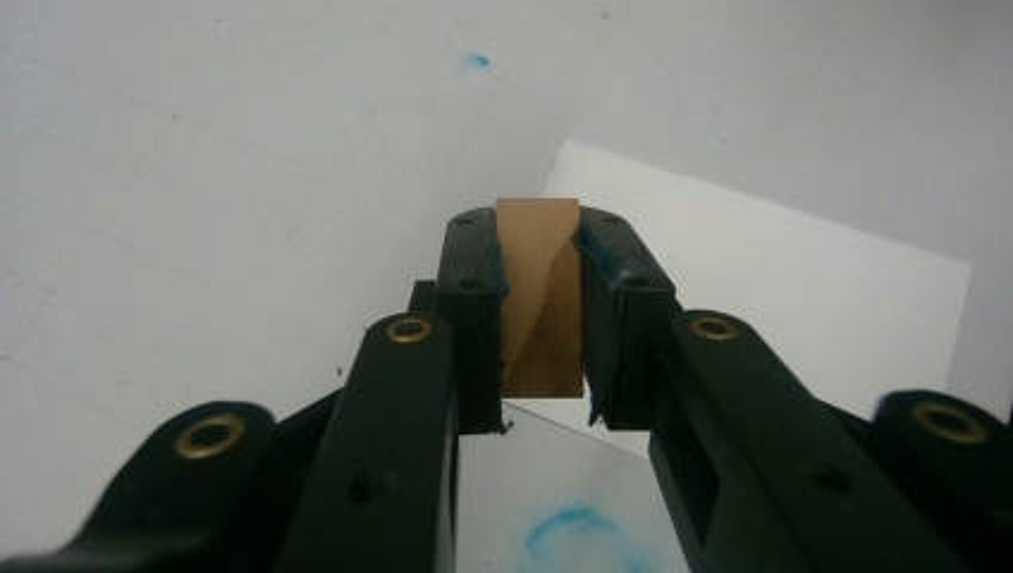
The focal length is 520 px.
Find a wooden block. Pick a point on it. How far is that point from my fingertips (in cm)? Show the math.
Where the fingertips would meet: at (529, 264), depth ≈ 10.8 cm
Wooden block: at (536, 220), depth ≈ 10.4 cm
Forward = object depth - fingertip depth = 10.4 - 10.8 = -0.4 cm
Right of the fingertips ≈ 0.1 cm
Down from the fingertips ≈ -0.9 cm
Straight-line distance = √(forward² + right² + down²) = √((-0.4)² + 0.1² + (-0.9)²) = 1.0 cm
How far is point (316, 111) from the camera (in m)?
0.226
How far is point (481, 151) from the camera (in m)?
0.213
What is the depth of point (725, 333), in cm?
7.9
